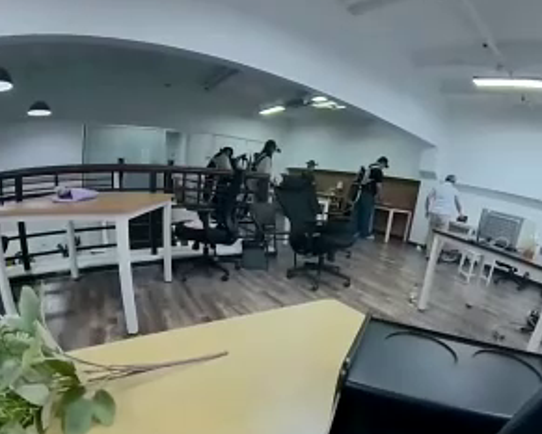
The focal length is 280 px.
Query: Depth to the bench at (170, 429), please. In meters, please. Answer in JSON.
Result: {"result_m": 0.20}
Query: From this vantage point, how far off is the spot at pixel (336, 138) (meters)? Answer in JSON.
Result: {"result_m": 5.80}
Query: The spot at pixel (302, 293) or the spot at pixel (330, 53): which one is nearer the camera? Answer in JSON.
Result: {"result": "spot at pixel (302, 293)"}
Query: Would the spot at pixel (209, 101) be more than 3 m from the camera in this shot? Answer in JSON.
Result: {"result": true}
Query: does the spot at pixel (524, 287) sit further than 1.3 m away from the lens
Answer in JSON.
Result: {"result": true}
